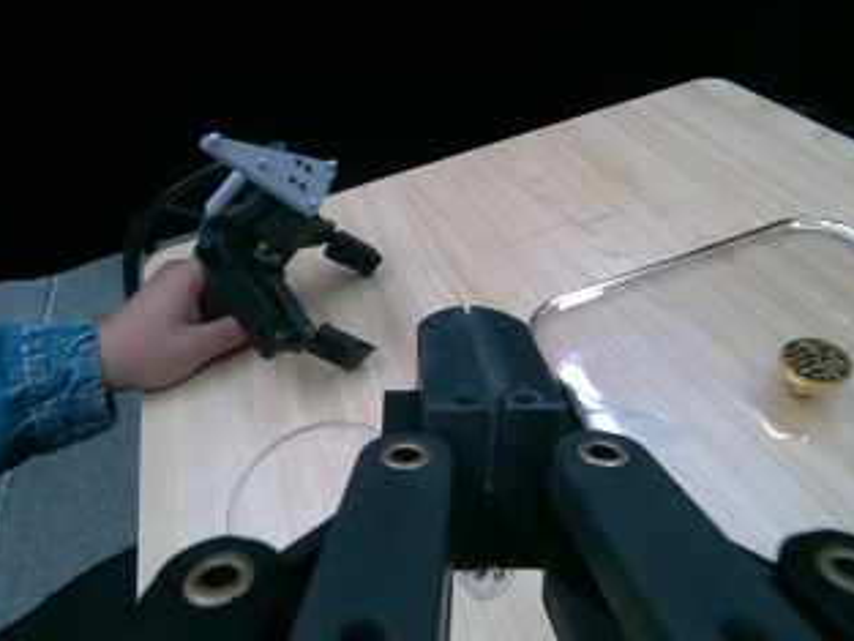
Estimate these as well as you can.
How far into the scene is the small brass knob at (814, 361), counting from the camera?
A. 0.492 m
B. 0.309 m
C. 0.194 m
B
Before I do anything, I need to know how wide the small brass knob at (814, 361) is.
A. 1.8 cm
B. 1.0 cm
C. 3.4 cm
C
